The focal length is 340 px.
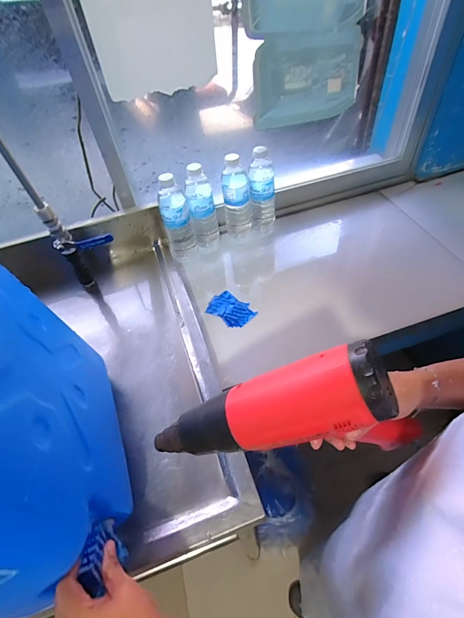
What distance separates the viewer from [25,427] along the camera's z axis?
0.291 m

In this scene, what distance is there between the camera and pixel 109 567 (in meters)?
0.341

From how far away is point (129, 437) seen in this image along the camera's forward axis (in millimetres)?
532

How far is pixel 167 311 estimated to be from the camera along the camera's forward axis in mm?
675

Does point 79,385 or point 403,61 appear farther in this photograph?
point 403,61

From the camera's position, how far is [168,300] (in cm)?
68.6

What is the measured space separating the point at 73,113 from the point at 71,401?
21.14 inches

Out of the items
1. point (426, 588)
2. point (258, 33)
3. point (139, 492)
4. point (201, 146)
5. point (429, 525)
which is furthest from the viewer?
point (201, 146)

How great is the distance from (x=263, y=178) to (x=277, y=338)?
0.390 metres

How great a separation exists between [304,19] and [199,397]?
0.675m

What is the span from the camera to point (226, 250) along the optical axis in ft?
2.867

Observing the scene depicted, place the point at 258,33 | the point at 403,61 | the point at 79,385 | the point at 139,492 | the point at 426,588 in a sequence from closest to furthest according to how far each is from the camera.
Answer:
the point at 426,588
the point at 79,385
the point at 139,492
the point at 258,33
the point at 403,61

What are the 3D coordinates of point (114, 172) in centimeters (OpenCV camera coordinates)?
(-24.1, -28.1, 70.0)

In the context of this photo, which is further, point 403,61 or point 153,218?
point 403,61

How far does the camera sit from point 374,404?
0.909ft

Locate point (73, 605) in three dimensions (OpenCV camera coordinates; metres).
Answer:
(-0.141, 0.265, 0.305)

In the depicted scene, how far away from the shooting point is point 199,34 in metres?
0.605

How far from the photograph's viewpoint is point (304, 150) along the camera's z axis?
0.835 m

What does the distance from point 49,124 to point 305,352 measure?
2.091 ft

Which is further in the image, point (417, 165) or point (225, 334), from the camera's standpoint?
point (417, 165)

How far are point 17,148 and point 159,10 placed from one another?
35.4 cm

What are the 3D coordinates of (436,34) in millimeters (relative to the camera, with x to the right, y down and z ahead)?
(417, -559, 695)

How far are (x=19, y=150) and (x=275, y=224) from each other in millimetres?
577
